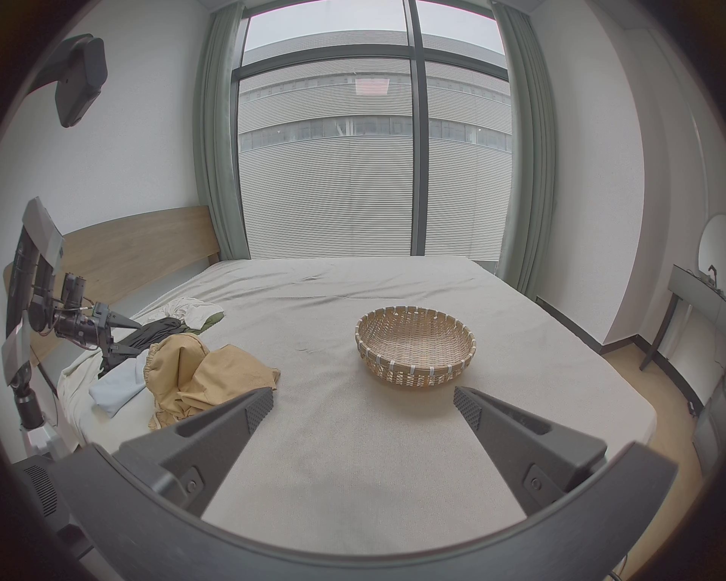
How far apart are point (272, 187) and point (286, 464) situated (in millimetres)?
1639

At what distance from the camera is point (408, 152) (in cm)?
124.1

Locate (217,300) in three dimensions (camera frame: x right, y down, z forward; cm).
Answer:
(-65.8, 4.4, 76.8)

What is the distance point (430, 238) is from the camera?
4.518 feet

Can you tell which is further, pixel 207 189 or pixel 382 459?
pixel 207 189

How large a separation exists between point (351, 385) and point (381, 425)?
10.9 centimetres

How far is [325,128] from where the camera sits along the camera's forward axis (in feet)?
3.843

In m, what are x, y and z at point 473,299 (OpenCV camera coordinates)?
(0.453, 0.035, 0.735)

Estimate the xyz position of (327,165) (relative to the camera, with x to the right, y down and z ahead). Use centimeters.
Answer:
(-25.6, -92.1, 127.8)

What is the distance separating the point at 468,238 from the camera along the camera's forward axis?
1356 millimetres

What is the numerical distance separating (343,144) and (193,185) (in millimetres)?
1212

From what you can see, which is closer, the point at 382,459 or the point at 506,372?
the point at 382,459

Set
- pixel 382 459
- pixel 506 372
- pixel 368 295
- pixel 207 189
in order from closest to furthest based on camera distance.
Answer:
1. pixel 382 459
2. pixel 506 372
3. pixel 368 295
4. pixel 207 189

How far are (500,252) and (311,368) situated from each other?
5.139ft

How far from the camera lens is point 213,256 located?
1.366m

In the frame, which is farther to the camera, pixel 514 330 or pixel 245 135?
pixel 245 135

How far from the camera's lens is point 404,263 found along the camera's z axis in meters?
1.210

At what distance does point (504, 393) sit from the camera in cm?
32.9

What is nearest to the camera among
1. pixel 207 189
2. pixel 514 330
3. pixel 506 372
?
pixel 506 372

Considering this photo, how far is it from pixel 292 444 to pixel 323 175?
1.527m

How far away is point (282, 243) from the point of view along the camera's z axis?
1.492 m

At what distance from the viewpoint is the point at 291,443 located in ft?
0.901

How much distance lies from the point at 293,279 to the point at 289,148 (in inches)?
41.38
